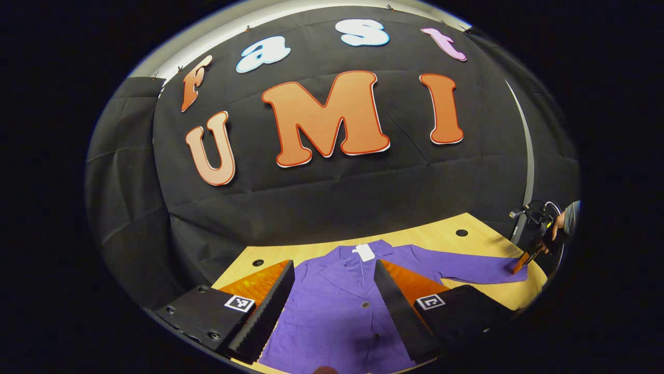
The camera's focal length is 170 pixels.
Along the camera's viewing axis, the spot at 399,154 is 50.9 centimetres out.
Seen from the camera, of the purple ribbed garment at 336,306 and the spot at 412,152 the further one is the spot at 412,152.
The spot at 201,262 and the purple ribbed garment at 336,306 sit about 87.1 centimetres from each other.
The spot at 280,201 sits 61.3 centimetres from the camera.
